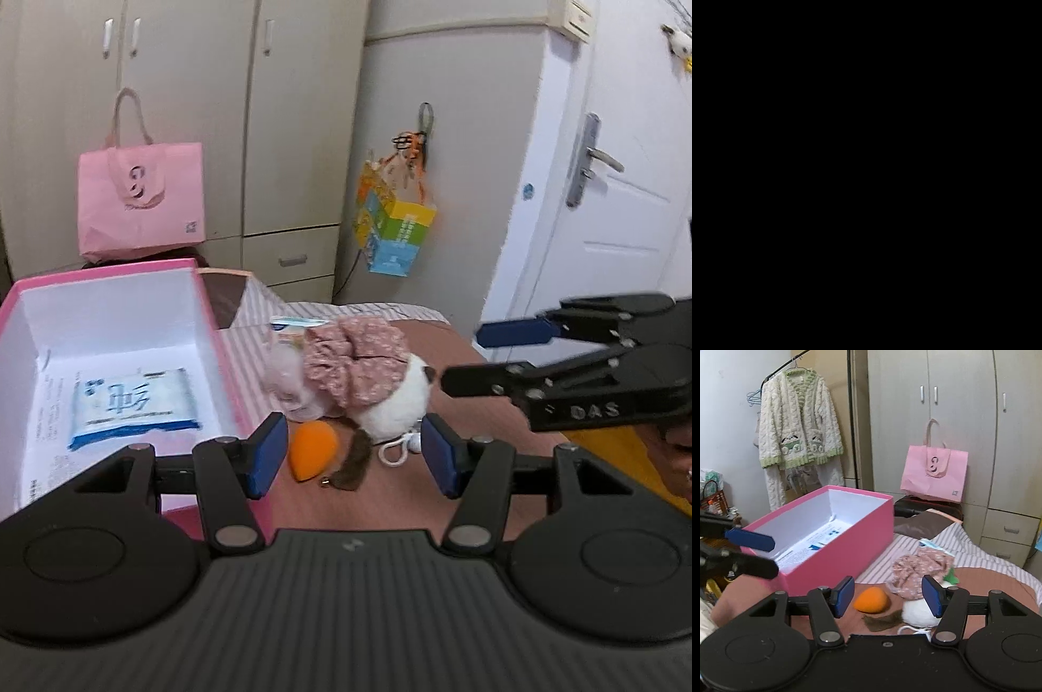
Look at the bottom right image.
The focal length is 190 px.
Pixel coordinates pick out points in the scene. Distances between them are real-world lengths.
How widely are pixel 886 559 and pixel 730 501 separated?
5.014 feet

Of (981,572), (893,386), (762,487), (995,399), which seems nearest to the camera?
(981,572)

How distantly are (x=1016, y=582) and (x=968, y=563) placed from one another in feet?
0.393

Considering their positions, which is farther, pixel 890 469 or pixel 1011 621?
pixel 890 469

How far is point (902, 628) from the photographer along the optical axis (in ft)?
0.859

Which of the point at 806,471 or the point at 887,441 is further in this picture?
the point at 806,471

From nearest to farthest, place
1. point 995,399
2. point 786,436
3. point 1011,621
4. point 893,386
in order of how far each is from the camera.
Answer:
point 1011,621
point 995,399
point 893,386
point 786,436

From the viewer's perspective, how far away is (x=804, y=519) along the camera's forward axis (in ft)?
1.593

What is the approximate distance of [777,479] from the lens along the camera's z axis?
43.20 inches

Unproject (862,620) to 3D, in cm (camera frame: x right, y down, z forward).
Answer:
(-1.5, 15.8, 28.3)

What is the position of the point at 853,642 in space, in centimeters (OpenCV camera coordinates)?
(-0.6, 3.8, 5.3)

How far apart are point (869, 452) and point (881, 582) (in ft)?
4.061

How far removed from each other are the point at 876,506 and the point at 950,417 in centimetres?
75.3

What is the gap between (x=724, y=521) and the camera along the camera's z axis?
177 mm

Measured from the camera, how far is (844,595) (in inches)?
4.21

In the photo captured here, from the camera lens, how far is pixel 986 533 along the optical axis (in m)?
1.038

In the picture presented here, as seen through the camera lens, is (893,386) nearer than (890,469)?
Yes

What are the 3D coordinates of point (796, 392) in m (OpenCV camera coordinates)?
(-0.470, -0.799, 0.960)

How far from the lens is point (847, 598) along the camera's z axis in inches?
4.39

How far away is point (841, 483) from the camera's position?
146.6cm

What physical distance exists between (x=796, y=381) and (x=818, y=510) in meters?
1.000

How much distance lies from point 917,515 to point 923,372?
80.8 cm

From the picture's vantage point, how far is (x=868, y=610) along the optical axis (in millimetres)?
282
